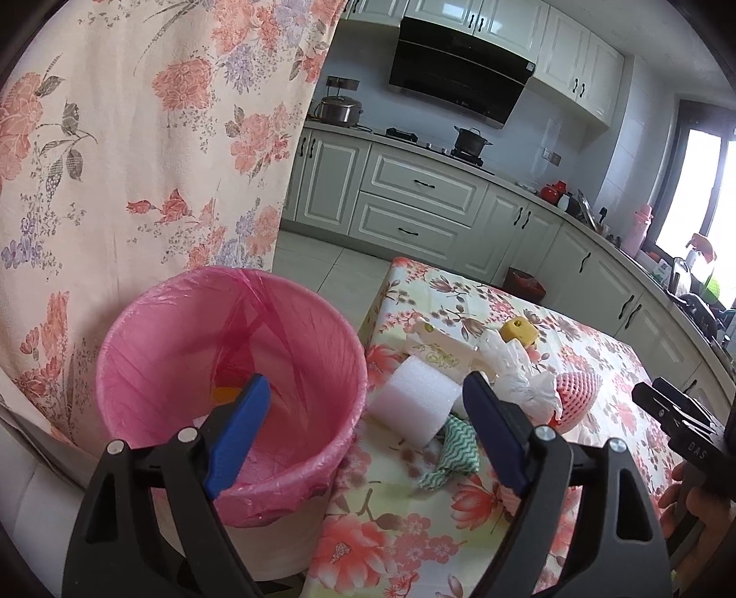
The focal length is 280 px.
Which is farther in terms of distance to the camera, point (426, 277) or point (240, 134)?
point (426, 277)

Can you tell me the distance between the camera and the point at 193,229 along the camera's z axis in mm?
328

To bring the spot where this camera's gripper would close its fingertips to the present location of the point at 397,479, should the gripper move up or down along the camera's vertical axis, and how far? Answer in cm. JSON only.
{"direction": "down", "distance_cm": 12.9}

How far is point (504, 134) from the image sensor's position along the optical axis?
1708 mm

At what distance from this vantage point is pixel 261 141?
42.4 cm

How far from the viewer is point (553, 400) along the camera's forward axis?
240 mm

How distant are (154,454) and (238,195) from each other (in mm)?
472

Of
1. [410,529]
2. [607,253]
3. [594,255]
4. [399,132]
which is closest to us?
[410,529]

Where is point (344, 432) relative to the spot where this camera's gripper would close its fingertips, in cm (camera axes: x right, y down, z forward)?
(-1.4, 5.1, 4.4)

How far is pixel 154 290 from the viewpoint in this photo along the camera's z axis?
0.743 feet

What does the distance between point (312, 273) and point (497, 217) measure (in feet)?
3.916

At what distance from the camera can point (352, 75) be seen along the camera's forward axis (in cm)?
165.9

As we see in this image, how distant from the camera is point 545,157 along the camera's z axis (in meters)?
1.727

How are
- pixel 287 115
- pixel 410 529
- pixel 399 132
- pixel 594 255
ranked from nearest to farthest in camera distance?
pixel 410 529 → pixel 287 115 → pixel 594 255 → pixel 399 132

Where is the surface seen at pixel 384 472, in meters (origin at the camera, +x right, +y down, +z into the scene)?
(0.017, 0.157, 0.230)

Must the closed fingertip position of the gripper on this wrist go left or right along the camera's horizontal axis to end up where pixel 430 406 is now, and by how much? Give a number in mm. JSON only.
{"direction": "right", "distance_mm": 56}

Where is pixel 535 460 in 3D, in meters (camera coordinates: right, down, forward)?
(0.050, 0.046, 0.063)

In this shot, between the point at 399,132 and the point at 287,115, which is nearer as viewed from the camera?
the point at 287,115

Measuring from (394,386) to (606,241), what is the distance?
1525 mm

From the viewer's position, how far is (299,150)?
157.0cm

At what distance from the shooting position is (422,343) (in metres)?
0.341

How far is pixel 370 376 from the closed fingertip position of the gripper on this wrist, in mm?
196

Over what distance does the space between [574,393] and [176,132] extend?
56.8 centimetres

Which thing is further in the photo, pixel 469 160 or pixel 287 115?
pixel 469 160

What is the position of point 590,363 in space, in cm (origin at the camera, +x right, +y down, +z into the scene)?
(47.8, 12.8, 45.6)

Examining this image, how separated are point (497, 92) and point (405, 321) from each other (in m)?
1.961

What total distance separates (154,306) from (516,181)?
2.388m
